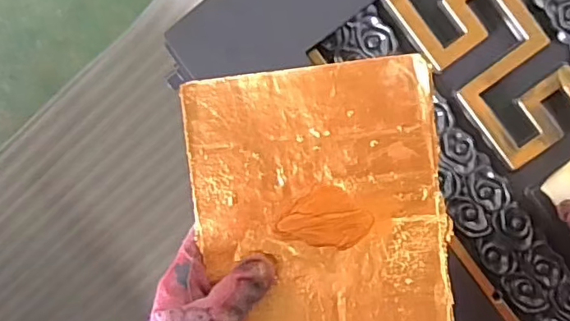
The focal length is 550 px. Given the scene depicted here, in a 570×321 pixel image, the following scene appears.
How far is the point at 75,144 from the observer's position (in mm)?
1250

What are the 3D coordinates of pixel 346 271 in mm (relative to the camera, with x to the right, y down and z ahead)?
(35, 64, 313)

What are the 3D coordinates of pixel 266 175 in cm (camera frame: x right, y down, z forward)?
(-1.1, 0.9, 31.3)

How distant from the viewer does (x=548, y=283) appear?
511 mm

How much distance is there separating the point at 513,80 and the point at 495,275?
0.182m

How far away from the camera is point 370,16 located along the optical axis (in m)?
0.519

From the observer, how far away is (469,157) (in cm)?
51.5

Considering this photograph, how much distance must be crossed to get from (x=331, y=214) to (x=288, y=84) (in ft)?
0.254

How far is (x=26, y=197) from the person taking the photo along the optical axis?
49.61 inches

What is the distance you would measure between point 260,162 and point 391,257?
3.58 inches

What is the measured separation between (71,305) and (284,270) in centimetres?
111.0

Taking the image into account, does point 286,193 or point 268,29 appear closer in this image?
point 286,193

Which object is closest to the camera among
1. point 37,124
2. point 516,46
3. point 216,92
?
point 216,92

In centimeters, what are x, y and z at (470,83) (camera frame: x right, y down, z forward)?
(17.0, -7.0, 50.9)

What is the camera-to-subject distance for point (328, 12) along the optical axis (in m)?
0.565

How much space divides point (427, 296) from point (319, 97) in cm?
12.6

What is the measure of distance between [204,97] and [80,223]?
3.526ft

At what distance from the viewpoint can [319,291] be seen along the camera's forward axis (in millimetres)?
316

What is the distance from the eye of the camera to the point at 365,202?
1.021 ft

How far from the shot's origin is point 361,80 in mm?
303

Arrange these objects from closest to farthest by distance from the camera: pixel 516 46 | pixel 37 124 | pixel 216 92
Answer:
1. pixel 216 92
2. pixel 516 46
3. pixel 37 124

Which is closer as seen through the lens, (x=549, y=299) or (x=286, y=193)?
(x=286, y=193)
